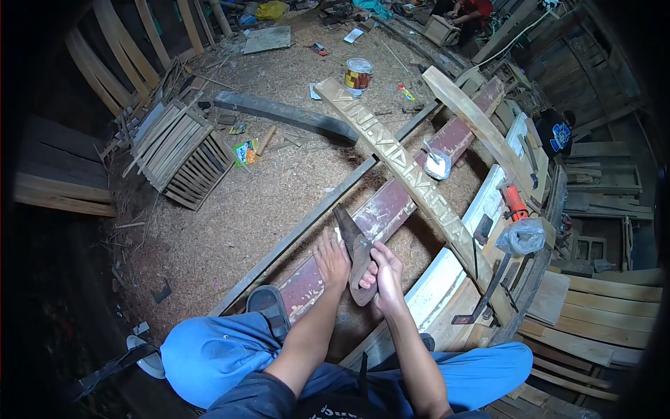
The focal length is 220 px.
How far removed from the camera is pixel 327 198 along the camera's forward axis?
2.176 ft

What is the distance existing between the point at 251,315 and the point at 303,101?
1374 millimetres

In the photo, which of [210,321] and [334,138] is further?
[334,138]

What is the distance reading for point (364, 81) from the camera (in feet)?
4.175

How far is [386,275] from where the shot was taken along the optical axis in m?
0.368

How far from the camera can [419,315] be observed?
2.031 feet

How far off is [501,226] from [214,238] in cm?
146.4

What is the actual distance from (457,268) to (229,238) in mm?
1147

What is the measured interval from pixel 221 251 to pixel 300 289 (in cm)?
76.7

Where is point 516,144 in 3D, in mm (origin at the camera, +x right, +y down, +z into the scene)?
(934, -385, 831)

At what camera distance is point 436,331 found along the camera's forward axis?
626 mm

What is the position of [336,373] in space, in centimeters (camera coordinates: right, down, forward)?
(-1.5, 37.0, 40.6)

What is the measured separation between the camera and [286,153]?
122.3 centimetres

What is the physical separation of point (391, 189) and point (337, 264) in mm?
280

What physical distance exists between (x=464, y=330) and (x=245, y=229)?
1.201m

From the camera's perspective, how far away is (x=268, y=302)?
511 mm

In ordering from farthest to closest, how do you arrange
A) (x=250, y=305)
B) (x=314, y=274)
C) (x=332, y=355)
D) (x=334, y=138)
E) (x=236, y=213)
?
(x=334, y=138) → (x=236, y=213) → (x=332, y=355) → (x=314, y=274) → (x=250, y=305)

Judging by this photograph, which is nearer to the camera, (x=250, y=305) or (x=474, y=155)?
(x=250, y=305)

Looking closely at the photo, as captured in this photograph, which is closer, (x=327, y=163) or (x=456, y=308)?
(x=456, y=308)

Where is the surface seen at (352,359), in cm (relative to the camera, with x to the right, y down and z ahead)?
(3.1, 45.9, 57.7)

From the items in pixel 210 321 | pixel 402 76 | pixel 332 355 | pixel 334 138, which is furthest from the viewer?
pixel 402 76

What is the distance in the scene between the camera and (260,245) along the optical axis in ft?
3.666

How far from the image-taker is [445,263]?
0.658 meters
